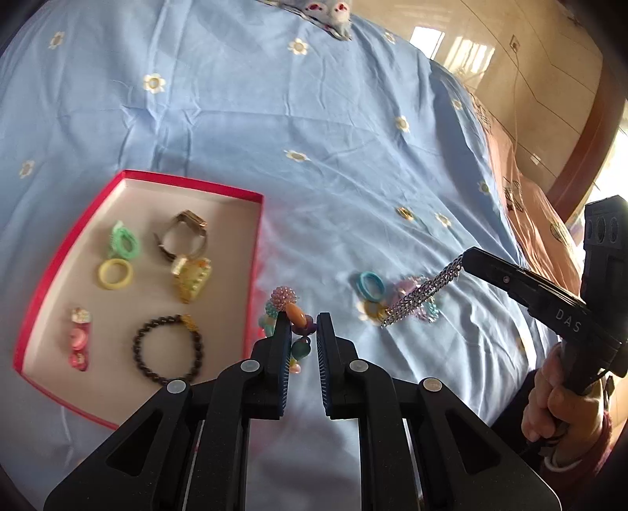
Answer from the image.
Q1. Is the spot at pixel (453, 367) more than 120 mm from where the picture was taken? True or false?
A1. True

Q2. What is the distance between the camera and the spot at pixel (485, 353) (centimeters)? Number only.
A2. 24.3

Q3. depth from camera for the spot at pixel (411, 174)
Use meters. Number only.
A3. 0.538

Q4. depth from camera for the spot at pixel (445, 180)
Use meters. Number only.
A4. 0.577

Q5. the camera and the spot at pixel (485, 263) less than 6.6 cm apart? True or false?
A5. False

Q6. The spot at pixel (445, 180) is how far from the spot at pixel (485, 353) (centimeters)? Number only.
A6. 50.9

